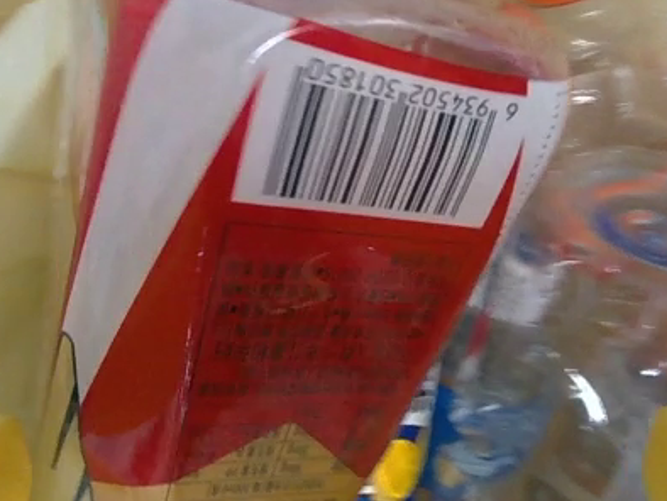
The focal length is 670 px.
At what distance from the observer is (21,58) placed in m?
0.15

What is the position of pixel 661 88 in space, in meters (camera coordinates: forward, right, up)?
(0.191, 0.095, 0.047)

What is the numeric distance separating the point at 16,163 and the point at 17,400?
0.06 m

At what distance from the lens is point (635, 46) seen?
0.19 meters

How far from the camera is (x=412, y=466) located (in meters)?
0.18

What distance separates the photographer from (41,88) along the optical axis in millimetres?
167

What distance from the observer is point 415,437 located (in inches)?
7.29

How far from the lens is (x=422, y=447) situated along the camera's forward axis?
0.19 metres

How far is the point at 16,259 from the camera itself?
18.2 cm

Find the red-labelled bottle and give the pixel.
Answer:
[298,297]

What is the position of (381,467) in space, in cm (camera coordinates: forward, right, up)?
(18.4, 1.3, -5.8)

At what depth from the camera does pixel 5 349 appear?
181mm
